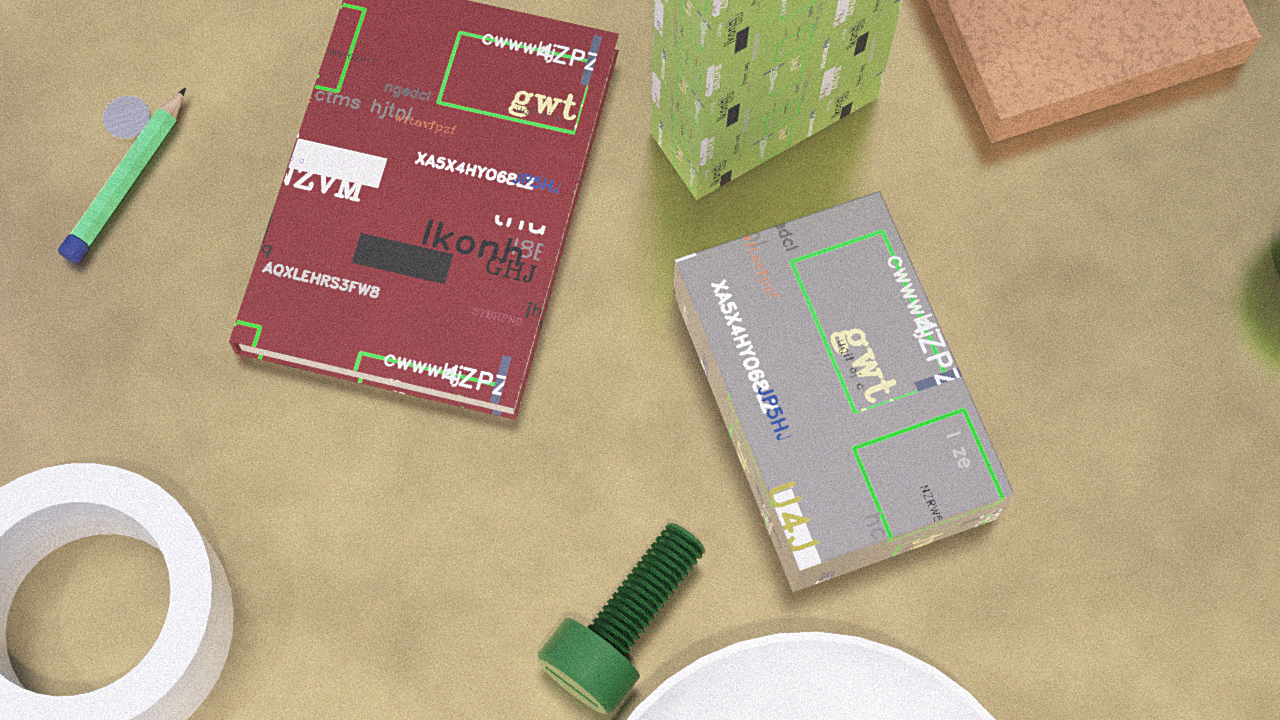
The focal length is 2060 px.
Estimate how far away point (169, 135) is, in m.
0.906
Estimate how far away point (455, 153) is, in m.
0.886
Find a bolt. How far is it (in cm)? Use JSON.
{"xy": [619, 624], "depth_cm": 80.7}
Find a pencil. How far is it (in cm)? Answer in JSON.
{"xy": [121, 180], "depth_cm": 88.7}
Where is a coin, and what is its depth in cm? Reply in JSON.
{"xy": [126, 117], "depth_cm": 90.6}
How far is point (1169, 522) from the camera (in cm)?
85.0
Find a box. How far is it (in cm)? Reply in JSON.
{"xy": [839, 390], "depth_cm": 82.8}
